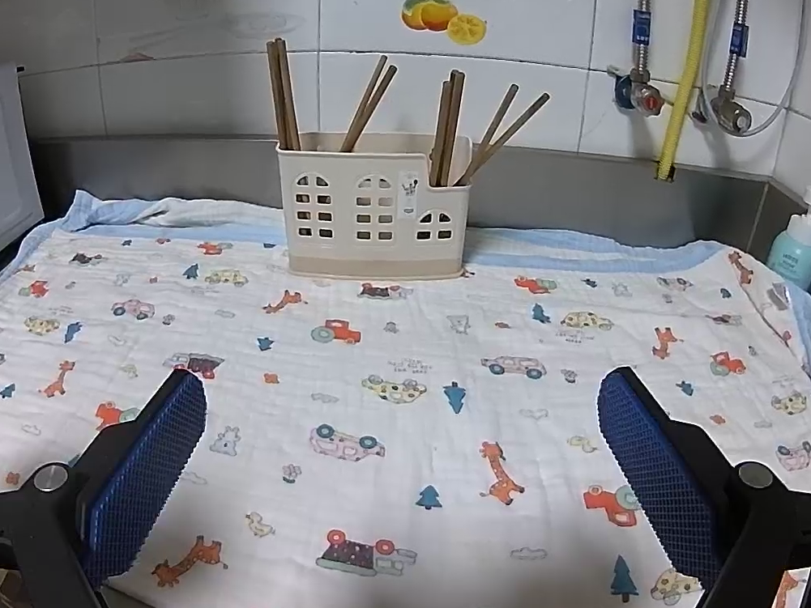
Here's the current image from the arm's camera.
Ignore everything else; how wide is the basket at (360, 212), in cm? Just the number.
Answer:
18.9
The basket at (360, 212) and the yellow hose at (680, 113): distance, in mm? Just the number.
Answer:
424
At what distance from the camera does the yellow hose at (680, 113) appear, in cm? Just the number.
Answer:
55.4
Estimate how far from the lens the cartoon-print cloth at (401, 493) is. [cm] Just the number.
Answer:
30.0
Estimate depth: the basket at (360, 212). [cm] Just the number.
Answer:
50.2
